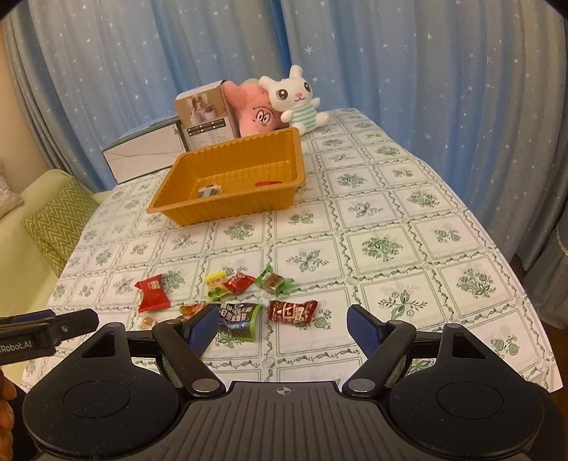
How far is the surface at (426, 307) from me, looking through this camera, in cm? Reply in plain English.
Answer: The depth of the surface at (426, 307) is 25.2 cm.
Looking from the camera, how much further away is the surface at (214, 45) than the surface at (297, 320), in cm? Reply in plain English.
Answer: Measured from the camera, the surface at (214, 45) sits behind the surface at (297, 320) by 43.6 cm.
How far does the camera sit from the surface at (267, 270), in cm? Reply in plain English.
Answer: The camera sees the surface at (267, 270) at a depth of 32.1 cm.
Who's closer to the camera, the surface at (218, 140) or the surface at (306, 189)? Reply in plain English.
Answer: The nearer to the camera, of the surface at (218, 140) and the surface at (306, 189), is the surface at (306, 189).
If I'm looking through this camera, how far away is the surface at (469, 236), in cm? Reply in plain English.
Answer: The camera is separated from the surface at (469, 236) by 30.1 cm.
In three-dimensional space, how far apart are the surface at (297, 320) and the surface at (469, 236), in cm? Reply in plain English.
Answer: The straight-line distance between the surface at (297, 320) and the surface at (469, 236) is 26.0 cm.
